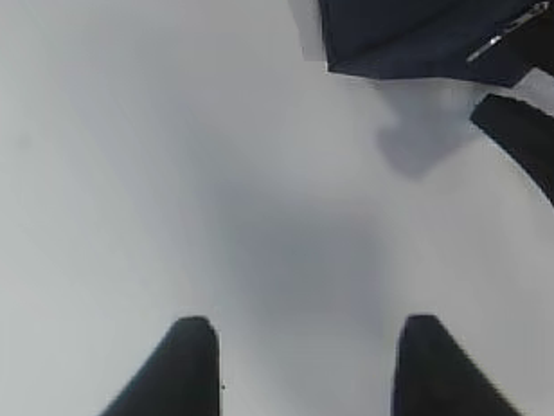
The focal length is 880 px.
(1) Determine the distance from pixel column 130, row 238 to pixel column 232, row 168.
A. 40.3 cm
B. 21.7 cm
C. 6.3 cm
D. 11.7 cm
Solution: C. 6.3 cm
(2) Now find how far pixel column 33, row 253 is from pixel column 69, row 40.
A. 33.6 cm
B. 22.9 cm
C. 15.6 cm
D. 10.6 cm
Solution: D. 10.6 cm
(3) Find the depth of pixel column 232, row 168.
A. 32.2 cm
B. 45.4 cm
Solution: B. 45.4 cm
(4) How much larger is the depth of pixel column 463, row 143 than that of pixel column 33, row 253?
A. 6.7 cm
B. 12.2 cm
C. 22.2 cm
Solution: A. 6.7 cm
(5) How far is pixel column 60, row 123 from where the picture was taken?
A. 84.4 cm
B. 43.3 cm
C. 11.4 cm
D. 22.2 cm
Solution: B. 43.3 cm
